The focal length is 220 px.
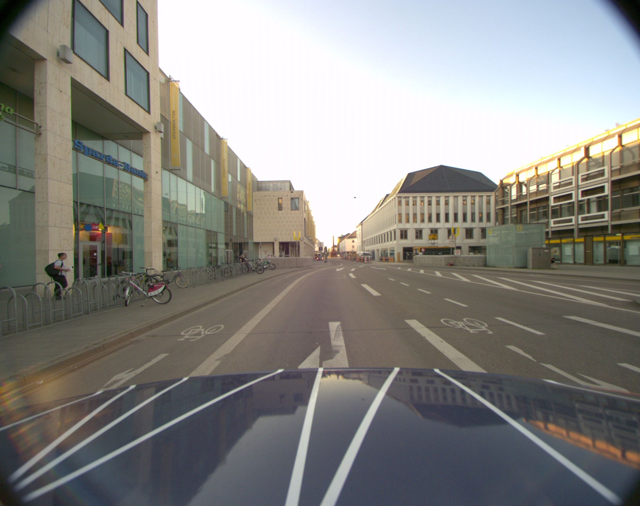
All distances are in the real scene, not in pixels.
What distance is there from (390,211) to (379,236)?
1201 cm

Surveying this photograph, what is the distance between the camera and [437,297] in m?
7.72

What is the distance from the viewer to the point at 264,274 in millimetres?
18391

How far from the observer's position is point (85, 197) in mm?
12979

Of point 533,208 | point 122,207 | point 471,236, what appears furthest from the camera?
point 471,236

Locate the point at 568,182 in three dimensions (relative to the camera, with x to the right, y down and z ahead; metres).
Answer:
(27.25, -7.98, 24.77)

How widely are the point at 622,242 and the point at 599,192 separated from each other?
529cm

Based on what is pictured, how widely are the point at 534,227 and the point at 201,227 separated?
3309 cm

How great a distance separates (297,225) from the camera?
4355 centimetres

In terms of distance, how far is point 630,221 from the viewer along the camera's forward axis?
1921 centimetres

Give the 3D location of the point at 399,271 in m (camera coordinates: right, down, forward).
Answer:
(6.14, 1.29, 17.65)

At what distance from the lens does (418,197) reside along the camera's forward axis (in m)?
43.4

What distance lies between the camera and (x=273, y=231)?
43.7 meters

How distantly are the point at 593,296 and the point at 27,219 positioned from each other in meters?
23.1

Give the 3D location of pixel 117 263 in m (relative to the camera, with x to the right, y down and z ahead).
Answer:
(-24.07, 0.88, 26.51)

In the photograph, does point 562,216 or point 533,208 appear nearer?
point 562,216

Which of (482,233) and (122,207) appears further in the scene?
(482,233)

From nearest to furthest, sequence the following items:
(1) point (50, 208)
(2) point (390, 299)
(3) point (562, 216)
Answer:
(2) point (390, 299) → (1) point (50, 208) → (3) point (562, 216)

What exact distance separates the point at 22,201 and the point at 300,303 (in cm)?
1387

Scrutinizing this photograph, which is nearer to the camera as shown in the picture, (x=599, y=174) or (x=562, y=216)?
(x=599, y=174)

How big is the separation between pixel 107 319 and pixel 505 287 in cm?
1380

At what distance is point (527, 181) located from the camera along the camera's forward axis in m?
29.4

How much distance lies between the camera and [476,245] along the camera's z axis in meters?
43.0
